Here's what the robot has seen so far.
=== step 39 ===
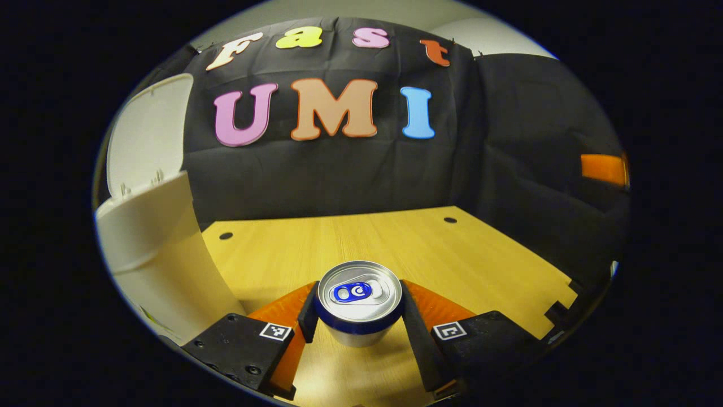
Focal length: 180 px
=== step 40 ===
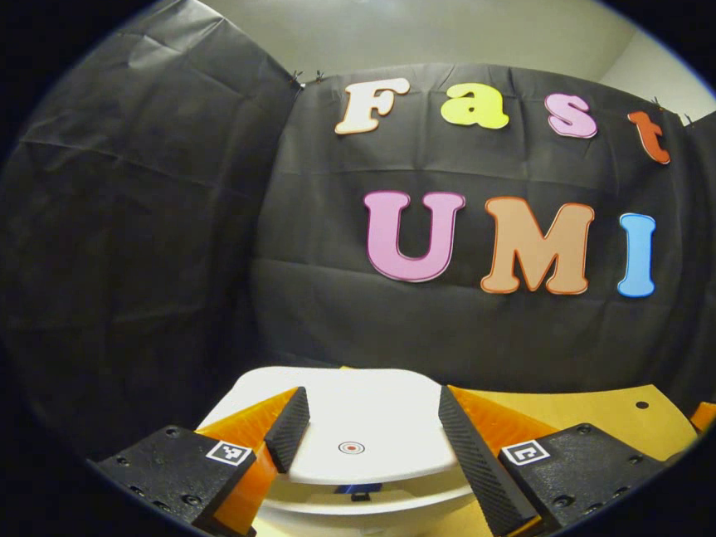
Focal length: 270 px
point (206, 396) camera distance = 25.8 inches
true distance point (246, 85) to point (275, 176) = 16.0 inches
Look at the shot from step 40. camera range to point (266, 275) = 35.6 inches
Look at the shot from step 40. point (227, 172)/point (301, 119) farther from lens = point (301, 119)
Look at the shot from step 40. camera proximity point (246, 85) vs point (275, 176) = point (246, 85)
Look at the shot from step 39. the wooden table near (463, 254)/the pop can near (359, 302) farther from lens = the wooden table
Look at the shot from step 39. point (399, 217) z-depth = 27.4 inches
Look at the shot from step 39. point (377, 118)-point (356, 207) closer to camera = point (377, 118)
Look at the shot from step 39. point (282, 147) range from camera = 24.8 inches
